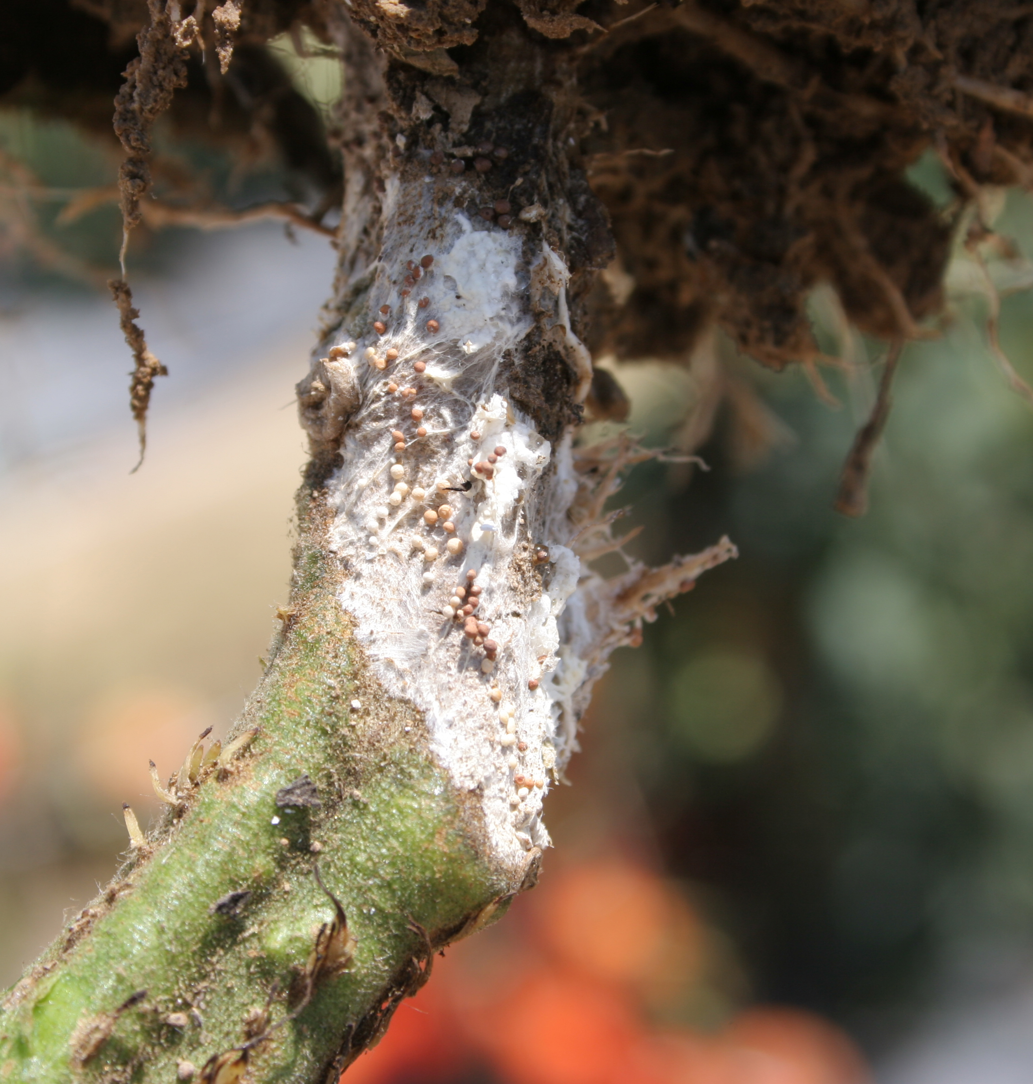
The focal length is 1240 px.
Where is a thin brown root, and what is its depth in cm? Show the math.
Location: (229, 217)
Endpoints: (140, 210), (335, 230)
Size in pixels = √((335 − 140)² + (230 − 210)²) = 196 px
Actual size ≈ 2.3 cm
Depth = focal length × actual size ÷ size in pixels = 1240 × 2.3 ÷ 196 = 14.6 cm
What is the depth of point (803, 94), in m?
0.134
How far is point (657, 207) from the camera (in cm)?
14.4
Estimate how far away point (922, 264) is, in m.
0.152
